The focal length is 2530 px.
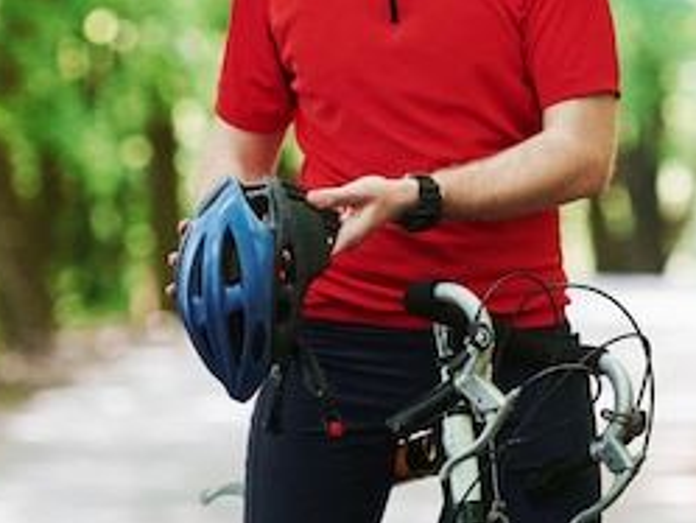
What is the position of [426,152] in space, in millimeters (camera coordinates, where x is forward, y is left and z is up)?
(3821, -118, 165)

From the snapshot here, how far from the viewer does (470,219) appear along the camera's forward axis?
3.69 m

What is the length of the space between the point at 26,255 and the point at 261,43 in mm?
25184

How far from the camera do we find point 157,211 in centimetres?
3126

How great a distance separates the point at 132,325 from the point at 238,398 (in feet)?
87.9

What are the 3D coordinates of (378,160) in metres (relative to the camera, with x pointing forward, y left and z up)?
(3.87, -0.05, 0.15)

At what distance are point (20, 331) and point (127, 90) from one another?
174 inches

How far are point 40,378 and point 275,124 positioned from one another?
59.5 ft

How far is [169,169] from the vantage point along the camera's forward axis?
32.3 m

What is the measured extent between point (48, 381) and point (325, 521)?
59.0 ft

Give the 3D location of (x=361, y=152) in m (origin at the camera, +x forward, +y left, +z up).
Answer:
(3.88, -0.02, 0.17)

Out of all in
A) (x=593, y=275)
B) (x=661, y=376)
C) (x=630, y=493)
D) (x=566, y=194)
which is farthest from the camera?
(x=593, y=275)

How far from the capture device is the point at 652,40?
41608 mm

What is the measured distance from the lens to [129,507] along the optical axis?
12739 mm

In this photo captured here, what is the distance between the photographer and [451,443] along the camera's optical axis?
376 centimetres

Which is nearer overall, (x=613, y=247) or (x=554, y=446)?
(x=554, y=446)

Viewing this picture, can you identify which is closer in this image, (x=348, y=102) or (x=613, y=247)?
(x=348, y=102)

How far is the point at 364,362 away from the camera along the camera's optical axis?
12.8ft

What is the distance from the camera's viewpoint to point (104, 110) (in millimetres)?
30554

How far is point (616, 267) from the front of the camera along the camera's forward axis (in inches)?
2076

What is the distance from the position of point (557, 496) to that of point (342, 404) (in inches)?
14.1

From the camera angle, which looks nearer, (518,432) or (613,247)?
(518,432)

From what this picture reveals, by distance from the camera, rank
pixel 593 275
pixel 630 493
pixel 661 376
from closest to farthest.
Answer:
pixel 630 493, pixel 661 376, pixel 593 275
